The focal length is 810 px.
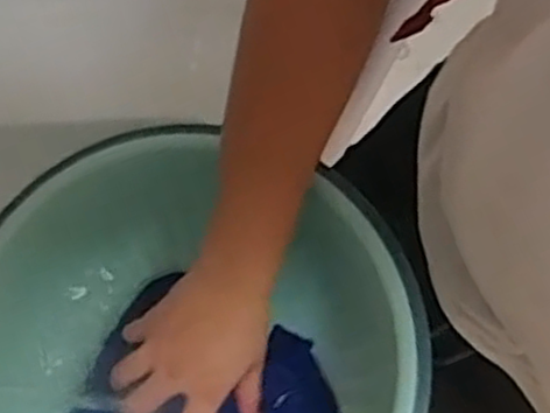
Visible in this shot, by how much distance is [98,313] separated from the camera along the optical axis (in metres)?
0.67

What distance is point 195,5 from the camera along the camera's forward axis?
0.78 m

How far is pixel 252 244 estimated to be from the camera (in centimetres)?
56.4

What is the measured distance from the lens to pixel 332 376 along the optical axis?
645mm

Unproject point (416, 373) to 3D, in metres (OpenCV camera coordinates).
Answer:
(0.089, 0.107, 0.530)

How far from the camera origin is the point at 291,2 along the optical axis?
483 mm

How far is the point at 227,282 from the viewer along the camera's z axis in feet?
1.91

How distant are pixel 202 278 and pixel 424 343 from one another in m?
0.16

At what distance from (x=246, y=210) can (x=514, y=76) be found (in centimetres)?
21.8

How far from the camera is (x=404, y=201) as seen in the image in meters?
0.85

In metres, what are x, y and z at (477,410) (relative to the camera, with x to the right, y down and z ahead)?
(0.163, 0.167, 0.684)

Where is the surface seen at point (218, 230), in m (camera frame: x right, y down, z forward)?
(-0.041, 0.017, 0.580)

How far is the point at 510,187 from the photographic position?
429 millimetres

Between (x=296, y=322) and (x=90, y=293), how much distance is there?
6.90 inches

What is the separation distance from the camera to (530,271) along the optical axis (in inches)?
18.12

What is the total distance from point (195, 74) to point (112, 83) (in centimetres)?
8.1

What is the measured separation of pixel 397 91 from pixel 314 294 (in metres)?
0.22

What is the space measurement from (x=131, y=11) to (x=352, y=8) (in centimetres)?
34.3
